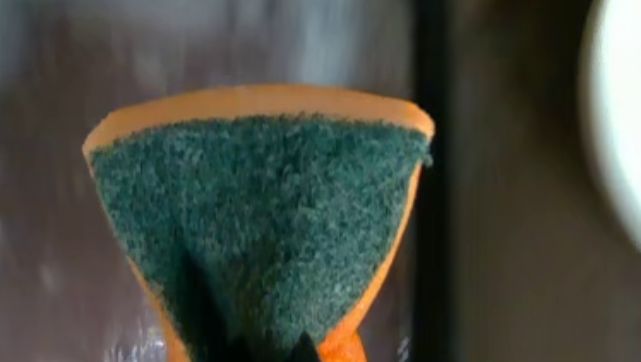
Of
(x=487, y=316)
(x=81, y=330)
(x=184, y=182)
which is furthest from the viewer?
(x=487, y=316)

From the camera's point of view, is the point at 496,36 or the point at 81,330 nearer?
the point at 81,330

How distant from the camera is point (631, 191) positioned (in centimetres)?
21.2

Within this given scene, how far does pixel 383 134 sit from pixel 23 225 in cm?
14.2

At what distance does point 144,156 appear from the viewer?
90 mm

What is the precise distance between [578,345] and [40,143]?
8.30 inches

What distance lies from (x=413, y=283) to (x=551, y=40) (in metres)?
0.112

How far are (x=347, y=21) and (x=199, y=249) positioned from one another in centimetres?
14.3

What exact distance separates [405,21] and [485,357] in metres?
0.130

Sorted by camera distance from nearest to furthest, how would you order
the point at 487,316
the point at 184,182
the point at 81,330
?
the point at 184,182
the point at 81,330
the point at 487,316

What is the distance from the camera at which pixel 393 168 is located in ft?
0.312

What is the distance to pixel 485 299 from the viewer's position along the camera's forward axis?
8.46 inches

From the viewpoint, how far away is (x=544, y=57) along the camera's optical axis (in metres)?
0.226

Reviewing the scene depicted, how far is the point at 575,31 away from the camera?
0.754 ft

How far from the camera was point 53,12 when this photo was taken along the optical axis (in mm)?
186

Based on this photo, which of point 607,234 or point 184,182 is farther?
point 607,234

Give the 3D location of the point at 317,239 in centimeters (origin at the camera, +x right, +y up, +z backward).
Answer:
(-0.1, -0.9, -9.0)

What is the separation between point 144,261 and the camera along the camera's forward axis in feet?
0.298

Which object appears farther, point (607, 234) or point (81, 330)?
point (607, 234)

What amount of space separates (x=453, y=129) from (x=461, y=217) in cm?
3.3

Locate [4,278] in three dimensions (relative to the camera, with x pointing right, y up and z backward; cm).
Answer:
(-10.5, -3.3, -17.8)

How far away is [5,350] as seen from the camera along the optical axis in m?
0.176

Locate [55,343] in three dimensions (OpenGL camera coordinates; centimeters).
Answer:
(-8.8, -5.4, -18.0)
